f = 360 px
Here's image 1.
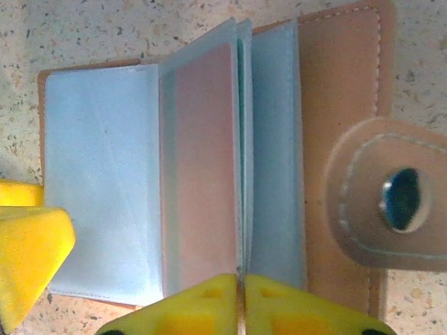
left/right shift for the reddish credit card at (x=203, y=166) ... left 12 millimeters
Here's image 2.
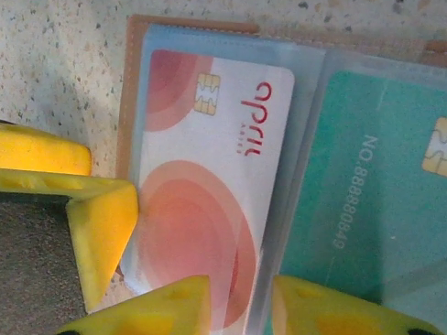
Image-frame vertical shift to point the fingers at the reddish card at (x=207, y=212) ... up
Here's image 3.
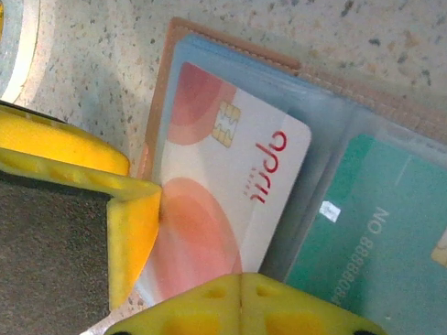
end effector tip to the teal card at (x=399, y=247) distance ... 41 millimeters
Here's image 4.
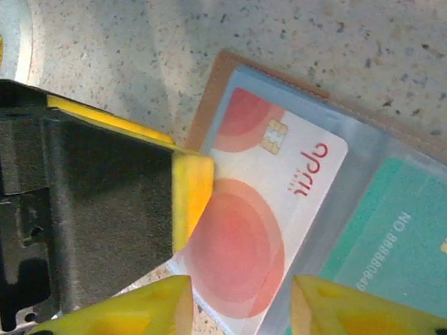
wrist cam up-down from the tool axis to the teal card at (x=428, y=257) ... up 7 millimeters
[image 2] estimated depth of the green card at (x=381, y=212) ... 77 millimeters
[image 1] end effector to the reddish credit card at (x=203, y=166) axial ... 36 millimeters
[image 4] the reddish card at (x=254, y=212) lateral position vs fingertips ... right 5 millimeters
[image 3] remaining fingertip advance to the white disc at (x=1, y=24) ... 220 millimeters
